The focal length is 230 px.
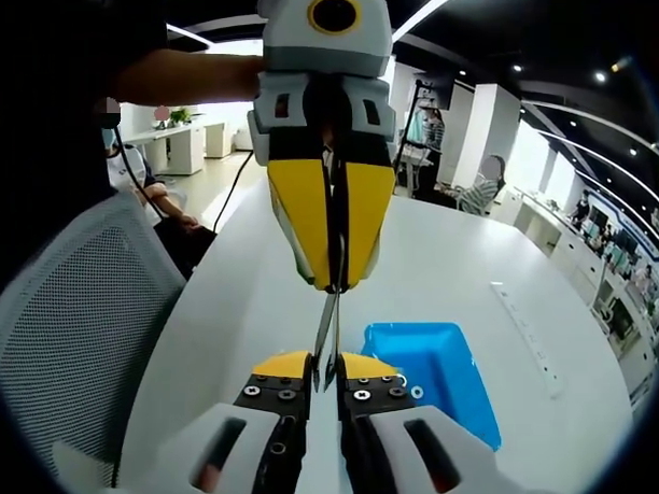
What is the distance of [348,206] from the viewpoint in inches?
3.14

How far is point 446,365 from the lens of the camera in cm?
22.3

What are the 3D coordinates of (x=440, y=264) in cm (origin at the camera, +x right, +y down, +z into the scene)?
(23.6, 3.6, 44.1)

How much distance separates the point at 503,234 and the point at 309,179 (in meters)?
0.951

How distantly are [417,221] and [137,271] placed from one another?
2.111ft

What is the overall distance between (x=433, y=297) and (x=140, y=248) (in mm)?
444

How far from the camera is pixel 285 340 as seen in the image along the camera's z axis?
24.3 cm

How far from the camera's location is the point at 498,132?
2913 mm

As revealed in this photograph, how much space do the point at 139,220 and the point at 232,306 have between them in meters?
0.170

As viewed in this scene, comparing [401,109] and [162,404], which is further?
[401,109]

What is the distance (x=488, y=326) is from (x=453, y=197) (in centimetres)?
197.1

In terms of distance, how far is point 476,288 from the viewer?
38.7cm

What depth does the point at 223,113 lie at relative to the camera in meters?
3.438

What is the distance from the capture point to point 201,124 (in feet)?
9.067

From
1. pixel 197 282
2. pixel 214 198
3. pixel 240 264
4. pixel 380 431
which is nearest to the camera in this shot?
pixel 380 431

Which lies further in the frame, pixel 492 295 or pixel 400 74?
pixel 400 74

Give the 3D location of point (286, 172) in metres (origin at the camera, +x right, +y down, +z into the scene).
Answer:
(-0.016, -0.027, 0.079)

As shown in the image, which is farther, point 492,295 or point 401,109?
point 401,109

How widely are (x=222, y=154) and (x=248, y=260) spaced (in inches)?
159.74

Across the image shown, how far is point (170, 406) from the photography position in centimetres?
13.9

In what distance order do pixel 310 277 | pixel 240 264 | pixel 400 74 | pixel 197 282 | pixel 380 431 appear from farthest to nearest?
pixel 400 74, pixel 240 264, pixel 197 282, pixel 310 277, pixel 380 431

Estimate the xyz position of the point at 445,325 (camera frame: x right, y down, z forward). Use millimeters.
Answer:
(137, 92, 232)

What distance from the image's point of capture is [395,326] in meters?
0.223
